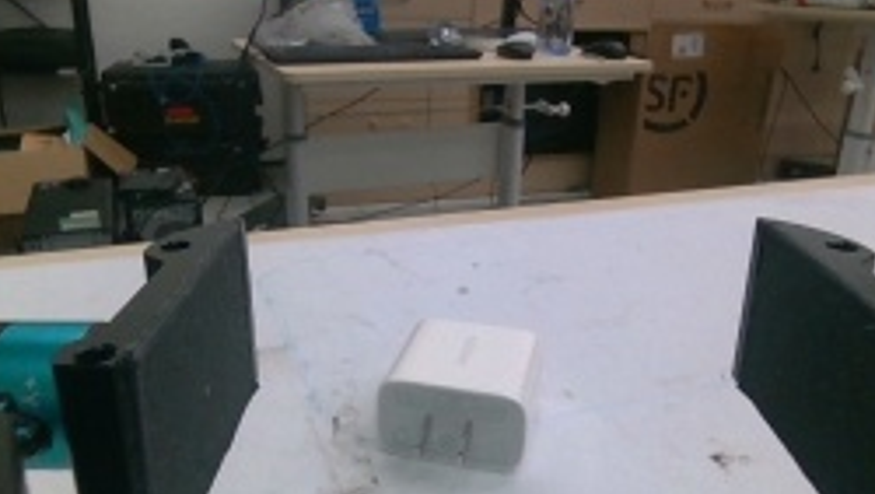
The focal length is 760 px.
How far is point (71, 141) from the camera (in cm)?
224.1
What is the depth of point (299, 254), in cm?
41.3
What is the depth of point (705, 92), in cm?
255.9
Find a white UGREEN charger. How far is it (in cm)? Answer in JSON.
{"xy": [460, 383], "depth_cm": 23.1}
